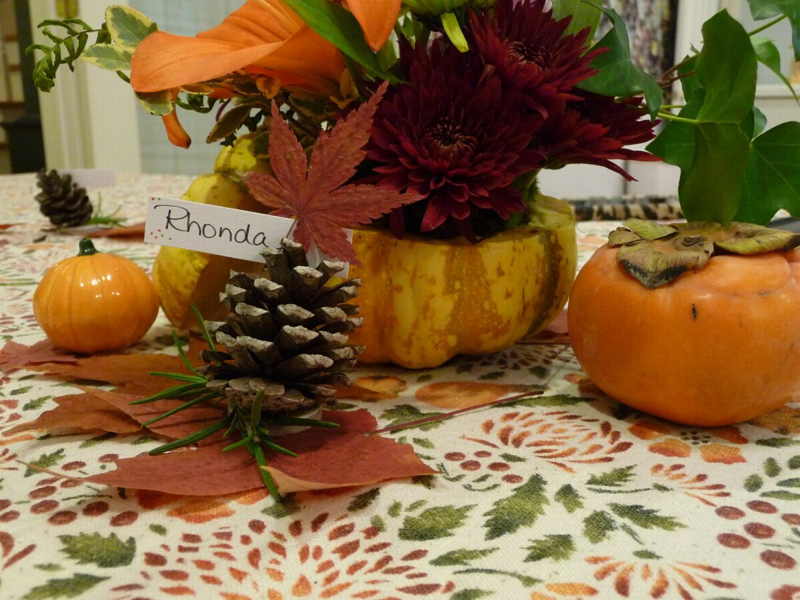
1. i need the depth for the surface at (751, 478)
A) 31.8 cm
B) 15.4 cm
A)
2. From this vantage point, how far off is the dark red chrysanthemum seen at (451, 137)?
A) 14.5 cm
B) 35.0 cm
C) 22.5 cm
B)
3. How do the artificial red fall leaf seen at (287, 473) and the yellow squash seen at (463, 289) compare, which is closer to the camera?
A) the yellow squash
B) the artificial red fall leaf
B)
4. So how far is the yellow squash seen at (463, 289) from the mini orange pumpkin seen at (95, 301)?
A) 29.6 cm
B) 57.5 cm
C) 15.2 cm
C)
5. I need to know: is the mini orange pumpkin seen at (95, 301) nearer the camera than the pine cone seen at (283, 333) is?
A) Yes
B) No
B)
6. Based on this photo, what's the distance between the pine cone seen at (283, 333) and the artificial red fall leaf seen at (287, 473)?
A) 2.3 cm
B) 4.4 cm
B)
